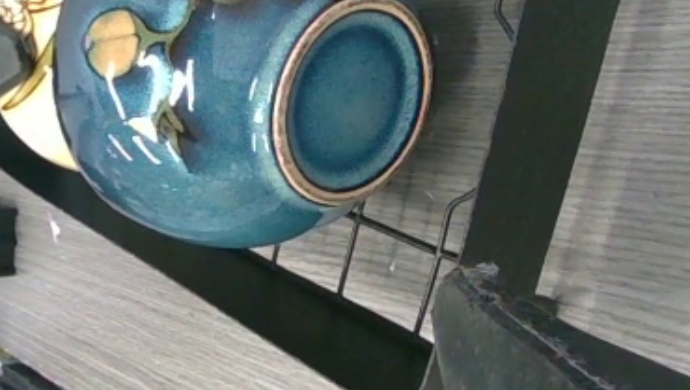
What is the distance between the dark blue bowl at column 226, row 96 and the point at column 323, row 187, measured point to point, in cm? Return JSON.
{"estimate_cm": 4.1}
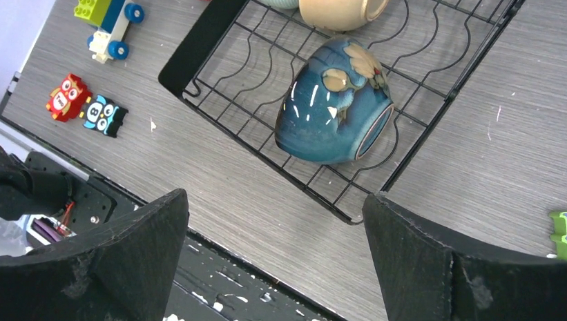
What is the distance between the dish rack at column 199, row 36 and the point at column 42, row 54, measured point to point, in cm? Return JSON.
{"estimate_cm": 36.9}
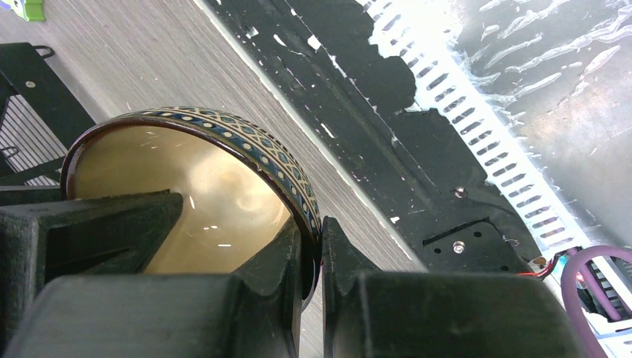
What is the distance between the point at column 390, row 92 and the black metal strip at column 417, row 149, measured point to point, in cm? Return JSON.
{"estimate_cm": 5.3}
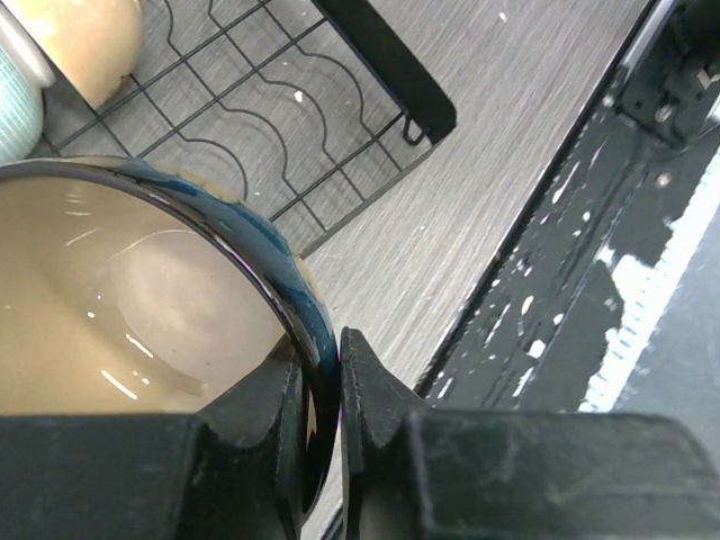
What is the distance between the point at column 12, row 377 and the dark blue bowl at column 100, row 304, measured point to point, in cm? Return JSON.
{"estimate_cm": 3.5}
